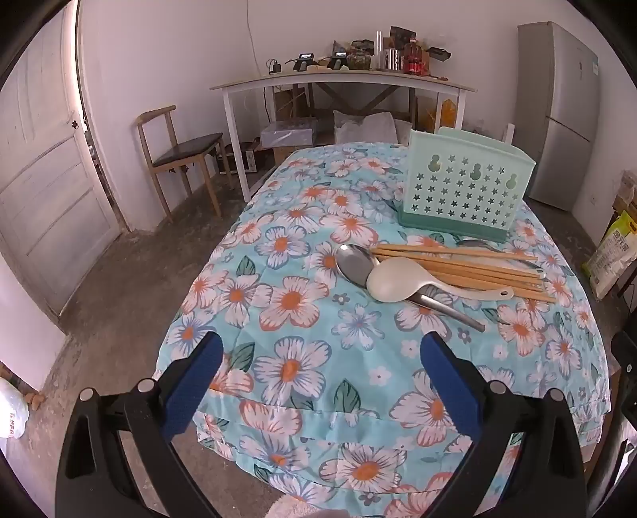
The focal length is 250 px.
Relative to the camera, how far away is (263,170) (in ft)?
5.53

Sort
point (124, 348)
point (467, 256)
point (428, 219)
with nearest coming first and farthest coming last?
point (467, 256)
point (428, 219)
point (124, 348)

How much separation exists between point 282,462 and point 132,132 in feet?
4.97

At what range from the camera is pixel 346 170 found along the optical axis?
41.6 centimetres

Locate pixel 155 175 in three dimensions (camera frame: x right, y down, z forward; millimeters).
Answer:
(-862, -490, 1018)

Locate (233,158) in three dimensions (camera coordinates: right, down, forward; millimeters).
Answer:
(-623, -802, 1585)

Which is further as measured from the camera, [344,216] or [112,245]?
[112,245]

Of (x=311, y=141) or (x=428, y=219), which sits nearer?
(x=428, y=219)

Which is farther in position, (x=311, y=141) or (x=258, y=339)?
(x=311, y=141)

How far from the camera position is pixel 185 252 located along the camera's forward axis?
105.9cm

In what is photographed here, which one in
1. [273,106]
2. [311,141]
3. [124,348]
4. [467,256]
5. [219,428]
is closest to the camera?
[219,428]

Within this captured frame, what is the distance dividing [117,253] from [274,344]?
147.8 cm

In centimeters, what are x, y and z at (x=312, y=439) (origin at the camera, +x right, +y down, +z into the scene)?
(-0.5, 13.0, 15.3)

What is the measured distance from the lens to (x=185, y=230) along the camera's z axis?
119.4cm

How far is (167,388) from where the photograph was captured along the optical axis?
2.48 inches

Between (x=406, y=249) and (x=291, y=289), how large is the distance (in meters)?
0.14

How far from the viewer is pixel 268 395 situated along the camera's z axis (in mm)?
174

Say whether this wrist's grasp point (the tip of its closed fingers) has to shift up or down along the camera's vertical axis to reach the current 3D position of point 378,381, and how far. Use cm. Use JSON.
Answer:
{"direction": "down", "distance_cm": 5.4}

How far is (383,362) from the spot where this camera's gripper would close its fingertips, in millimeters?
88

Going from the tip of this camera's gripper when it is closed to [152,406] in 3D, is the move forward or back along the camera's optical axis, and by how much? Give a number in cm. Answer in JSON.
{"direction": "back", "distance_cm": 7.6}

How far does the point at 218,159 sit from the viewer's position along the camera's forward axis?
1572 millimetres

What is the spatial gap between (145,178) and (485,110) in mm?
2561

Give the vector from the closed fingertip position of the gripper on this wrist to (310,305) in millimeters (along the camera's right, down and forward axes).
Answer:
(-7, 0, 100)

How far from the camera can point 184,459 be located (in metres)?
0.45

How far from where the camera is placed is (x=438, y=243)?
27.8 centimetres

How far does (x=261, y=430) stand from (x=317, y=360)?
0.08 m

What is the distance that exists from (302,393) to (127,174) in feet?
4.83
